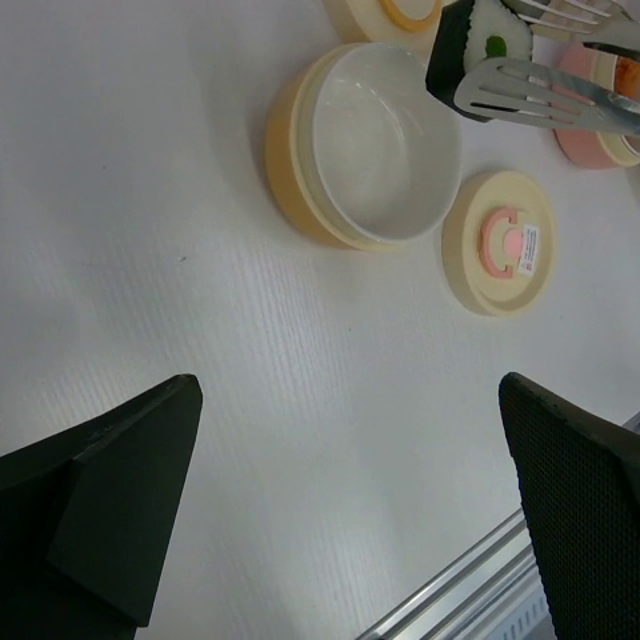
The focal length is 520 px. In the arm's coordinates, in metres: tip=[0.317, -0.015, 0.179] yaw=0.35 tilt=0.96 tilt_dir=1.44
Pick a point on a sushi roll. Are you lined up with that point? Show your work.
Sushi roll: pixel (478, 30)
Going straight down, the gripper lands at: (183, 341)
Error right in the picture ≈ 0.089 m
Error up in the picture ≈ 0.136 m
Picture right, in the arm's axes = (cos(yaw), sin(yaw)) = (cos(0.35), sin(0.35)) = (0.939, 0.343)
Picture up, in the arm's axes = (-sin(yaw), cos(yaw)) = (-0.343, 0.939)
Move = error right * picture right + error up * picture up = 0.089 * (0.939, 0.343) + 0.136 * (-0.343, 0.939) = (0.037, 0.158) m
Target = tip + move = (0.317, -0.015) + (0.037, 0.158) = (0.354, 0.143) m
Length of the move = sqrt(0.037^2 + 0.158^2) = 0.162 m
Lined up (within 0.02 m)? 0.162 >= 0.02, so no
